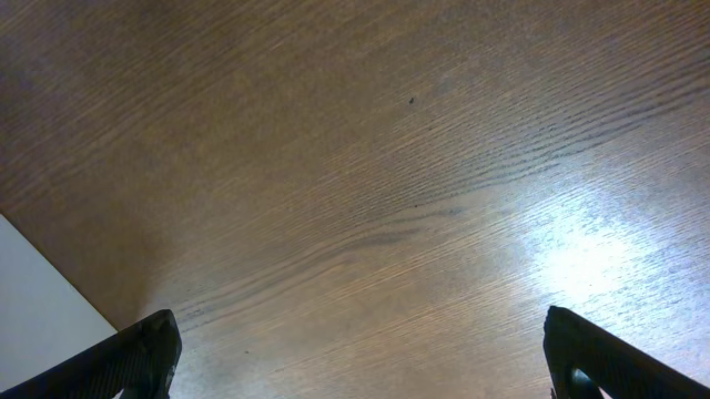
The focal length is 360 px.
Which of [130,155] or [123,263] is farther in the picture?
[123,263]

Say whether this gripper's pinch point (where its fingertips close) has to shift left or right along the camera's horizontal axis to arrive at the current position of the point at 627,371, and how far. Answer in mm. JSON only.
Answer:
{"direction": "right", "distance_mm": 51}

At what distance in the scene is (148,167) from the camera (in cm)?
28.4

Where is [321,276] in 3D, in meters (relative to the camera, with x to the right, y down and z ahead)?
(-0.026, 0.066, 0.303)

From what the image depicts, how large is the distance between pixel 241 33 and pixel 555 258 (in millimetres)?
291

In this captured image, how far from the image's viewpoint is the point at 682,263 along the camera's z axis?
27.9 cm

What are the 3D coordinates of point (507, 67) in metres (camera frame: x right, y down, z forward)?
(0.106, -0.089, 0.244)

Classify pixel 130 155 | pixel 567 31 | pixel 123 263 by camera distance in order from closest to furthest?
pixel 567 31
pixel 130 155
pixel 123 263

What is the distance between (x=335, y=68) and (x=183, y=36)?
0.110 m

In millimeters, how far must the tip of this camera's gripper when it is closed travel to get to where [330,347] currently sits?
253

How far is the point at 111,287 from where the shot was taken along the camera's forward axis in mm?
322

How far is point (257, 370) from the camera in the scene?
1.115ft

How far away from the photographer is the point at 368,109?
25.8cm

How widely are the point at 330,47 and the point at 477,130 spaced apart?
0.119 m

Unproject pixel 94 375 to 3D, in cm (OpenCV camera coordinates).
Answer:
(-4.8, 3.3, 6.6)

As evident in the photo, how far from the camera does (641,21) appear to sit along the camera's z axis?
23.0 cm

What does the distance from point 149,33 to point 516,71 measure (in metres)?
0.257

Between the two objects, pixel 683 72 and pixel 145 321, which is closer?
pixel 145 321

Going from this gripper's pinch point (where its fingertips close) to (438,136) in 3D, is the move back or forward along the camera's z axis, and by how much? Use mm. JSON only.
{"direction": "forward", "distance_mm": 166}

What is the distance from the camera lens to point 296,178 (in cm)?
27.8

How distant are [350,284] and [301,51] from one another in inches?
7.32

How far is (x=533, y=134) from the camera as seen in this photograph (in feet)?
0.840

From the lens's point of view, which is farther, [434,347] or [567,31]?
[434,347]

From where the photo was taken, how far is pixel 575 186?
266 mm

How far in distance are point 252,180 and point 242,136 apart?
34 millimetres

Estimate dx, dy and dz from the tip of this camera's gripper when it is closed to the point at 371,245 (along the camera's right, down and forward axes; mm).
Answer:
(16, 3, 197)

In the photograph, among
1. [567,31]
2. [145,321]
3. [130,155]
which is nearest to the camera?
[145,321]
